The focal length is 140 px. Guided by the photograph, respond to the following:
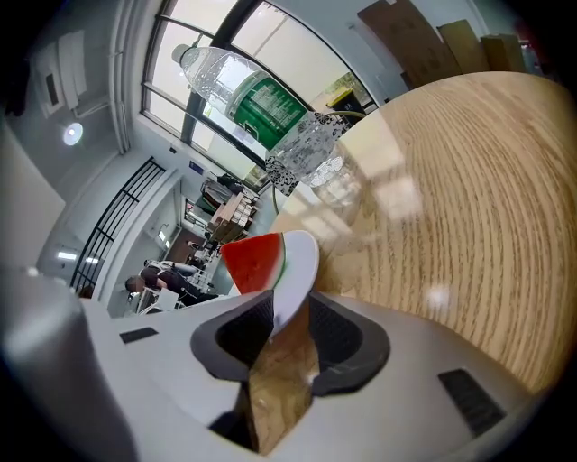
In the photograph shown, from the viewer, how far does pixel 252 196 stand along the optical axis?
3.44m

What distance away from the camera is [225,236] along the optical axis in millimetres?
3180

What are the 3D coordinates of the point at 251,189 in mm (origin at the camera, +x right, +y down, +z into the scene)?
(-1029, -1022, 3713)

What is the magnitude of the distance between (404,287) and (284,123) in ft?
0.63

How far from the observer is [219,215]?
2.71m

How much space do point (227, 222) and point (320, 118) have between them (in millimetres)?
2574

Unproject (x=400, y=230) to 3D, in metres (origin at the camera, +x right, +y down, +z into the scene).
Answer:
(0.083, 0.003, 0.084)

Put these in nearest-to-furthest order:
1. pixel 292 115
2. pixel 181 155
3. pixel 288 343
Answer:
1. pixel 288 343
2. pixel 292 115
3. pixel 181 155

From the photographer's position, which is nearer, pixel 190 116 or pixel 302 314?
pixel 302 314

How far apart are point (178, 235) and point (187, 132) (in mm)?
4102

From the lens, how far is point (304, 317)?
0.11m

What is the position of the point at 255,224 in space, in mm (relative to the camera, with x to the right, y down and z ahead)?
(-671, -39, 2739)

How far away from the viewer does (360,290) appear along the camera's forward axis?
0.09 meters

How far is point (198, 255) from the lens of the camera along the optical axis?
4.90m

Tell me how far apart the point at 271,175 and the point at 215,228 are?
2.92 meters

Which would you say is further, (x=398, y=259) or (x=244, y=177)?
(x=244, y=177)

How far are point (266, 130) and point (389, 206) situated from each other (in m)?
0.16

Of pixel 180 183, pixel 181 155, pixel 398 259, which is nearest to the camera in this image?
pixel 398 259

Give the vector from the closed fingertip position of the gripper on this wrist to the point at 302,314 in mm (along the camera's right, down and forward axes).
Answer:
(20, 26, 3)

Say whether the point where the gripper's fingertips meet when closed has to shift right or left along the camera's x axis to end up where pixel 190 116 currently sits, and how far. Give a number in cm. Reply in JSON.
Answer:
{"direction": "left", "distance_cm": 213.0}

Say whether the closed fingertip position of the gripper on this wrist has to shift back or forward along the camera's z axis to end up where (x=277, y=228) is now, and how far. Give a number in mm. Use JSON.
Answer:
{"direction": "forward", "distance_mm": 142}

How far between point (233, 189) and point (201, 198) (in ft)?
4.13

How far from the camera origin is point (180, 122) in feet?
7.37

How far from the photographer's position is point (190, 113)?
6.573 ft

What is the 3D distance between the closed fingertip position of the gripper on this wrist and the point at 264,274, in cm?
4.7

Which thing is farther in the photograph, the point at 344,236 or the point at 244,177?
the point at 244,177

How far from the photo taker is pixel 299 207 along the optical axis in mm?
225
